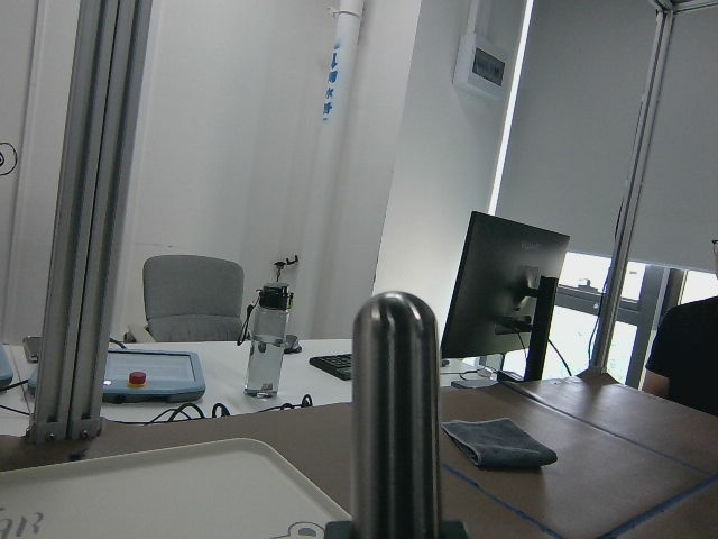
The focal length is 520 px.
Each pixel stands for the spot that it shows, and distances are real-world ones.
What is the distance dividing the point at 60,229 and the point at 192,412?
1.678 feet

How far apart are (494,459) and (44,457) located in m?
0.517

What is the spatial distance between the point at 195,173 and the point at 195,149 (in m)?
0.114

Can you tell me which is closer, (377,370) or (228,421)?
(377,370)

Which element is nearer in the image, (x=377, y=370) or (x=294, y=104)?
(x=377, y=370)

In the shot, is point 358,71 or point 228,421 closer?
point 228,421

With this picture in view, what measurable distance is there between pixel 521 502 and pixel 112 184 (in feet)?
1.865

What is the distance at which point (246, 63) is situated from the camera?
2.657m

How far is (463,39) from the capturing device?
2585 millimetres

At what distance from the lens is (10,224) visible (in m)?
2.148

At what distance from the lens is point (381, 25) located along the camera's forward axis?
2.544m

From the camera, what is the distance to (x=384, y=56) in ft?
8.274

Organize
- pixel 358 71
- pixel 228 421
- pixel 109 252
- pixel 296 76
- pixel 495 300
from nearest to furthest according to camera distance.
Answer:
1. pixel 109 252
2. pixel 228 421
3. pixel 495 300
4. pixel 358 71
5. pixel 296 76

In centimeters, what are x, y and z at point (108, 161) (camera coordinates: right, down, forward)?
(-25.7, -11.4, 53.4)

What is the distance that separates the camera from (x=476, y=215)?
1.069 metres

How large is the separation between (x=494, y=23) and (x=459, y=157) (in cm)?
72.4

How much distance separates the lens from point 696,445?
903mm

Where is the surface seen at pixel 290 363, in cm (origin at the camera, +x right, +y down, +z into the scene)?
(-17.9, 23.4, 134.7)

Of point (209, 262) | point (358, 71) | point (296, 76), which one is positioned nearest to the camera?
point (209, 262)

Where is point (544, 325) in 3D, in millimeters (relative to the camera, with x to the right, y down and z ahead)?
(430, 122, 1212)

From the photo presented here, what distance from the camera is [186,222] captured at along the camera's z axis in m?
2.607

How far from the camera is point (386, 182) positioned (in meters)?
2.478

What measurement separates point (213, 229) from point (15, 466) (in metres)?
2.286
